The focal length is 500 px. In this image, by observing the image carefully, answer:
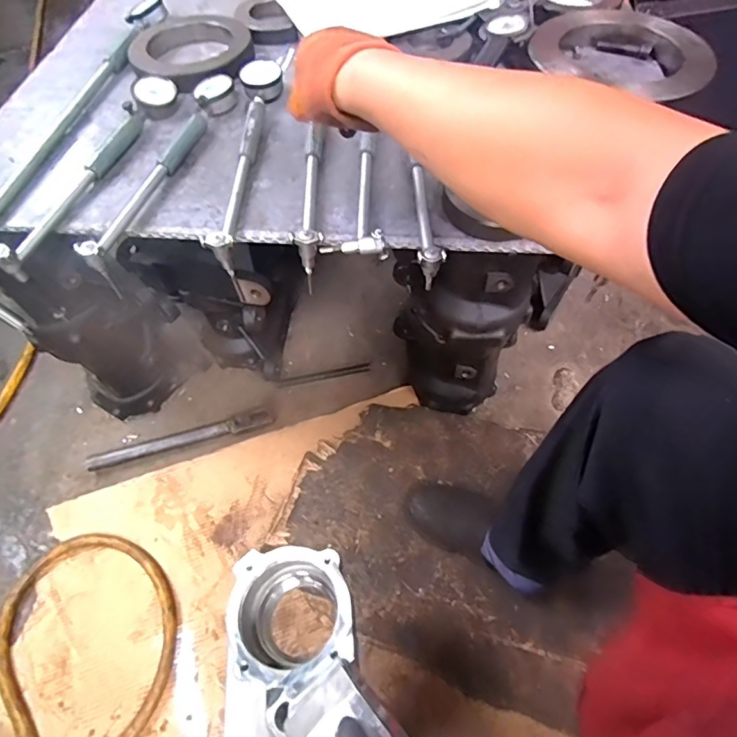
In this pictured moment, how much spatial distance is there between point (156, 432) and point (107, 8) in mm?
761

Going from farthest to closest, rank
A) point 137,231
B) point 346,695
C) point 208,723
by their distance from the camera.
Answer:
point 208,723 > point 137,231 > point 346,695

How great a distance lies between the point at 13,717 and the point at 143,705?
179mm

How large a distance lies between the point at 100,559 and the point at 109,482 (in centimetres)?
13.0

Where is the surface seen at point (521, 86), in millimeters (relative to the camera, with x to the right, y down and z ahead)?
(97, -178, 315)

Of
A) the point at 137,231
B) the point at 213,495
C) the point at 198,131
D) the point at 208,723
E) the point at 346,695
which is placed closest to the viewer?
the point at 346,695

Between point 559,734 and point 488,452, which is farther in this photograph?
point 488,452

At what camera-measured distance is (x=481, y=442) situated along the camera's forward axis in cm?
89.4

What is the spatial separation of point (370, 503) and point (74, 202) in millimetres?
609

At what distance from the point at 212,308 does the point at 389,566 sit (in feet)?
1.73

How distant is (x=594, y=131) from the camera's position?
0.913ft

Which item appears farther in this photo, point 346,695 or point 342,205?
point 342,205

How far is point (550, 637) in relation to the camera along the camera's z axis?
74.4cm

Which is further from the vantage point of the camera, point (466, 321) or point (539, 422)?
point (539, 422)

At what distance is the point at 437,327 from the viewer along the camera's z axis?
29.50 inches

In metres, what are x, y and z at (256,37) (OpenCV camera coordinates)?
(-0.172, -0.506, 0.763)

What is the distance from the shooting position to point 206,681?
0.72m

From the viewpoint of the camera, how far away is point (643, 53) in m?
0.72

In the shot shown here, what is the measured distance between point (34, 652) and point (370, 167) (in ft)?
2.78

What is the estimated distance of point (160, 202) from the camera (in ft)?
1.90

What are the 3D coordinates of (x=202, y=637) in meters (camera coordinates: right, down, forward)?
(-0.250, 0.406, 0.752)

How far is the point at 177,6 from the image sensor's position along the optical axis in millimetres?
849

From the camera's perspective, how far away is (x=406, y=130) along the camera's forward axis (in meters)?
0.37
